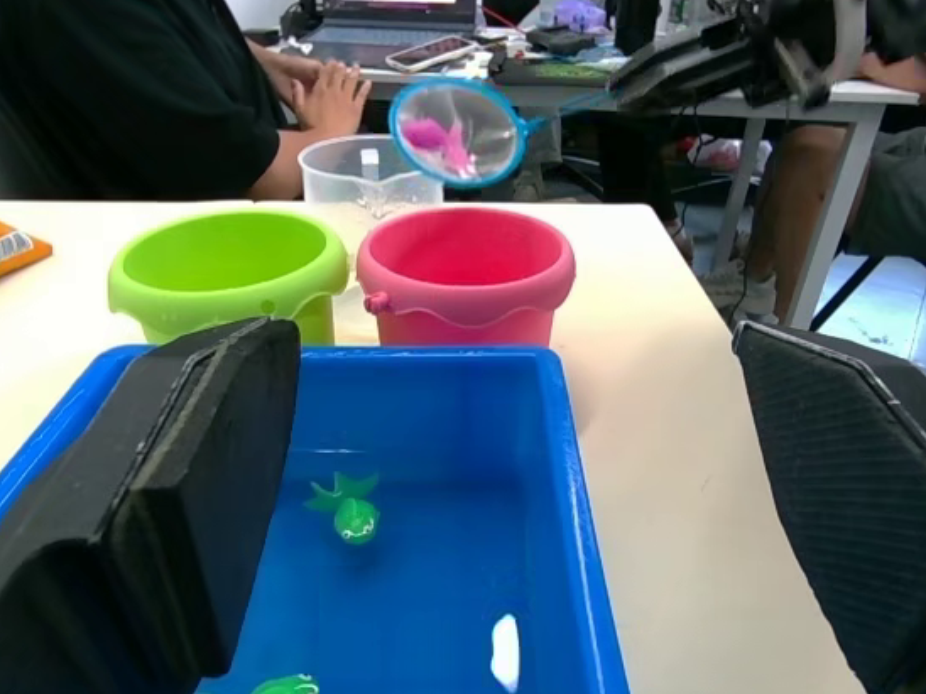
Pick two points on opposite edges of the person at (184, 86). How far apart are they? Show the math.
Physical size: about 45.8 cm
Edge pixels: (2, 86), (369, 86)
Size in pixels = 369 - 2 = 367 px
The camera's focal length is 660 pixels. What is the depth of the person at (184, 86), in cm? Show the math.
Depth = focal length * physical size / size in pixels = 660 * 45.8 / 367 = 82.4 cm
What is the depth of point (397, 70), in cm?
109.3
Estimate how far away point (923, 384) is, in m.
0.07
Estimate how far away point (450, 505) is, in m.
0.29
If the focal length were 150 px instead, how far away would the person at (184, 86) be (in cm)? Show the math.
Depth = focal length * physical size / size in pixels = 150 * 45.8 / 367 = 18.7 cm
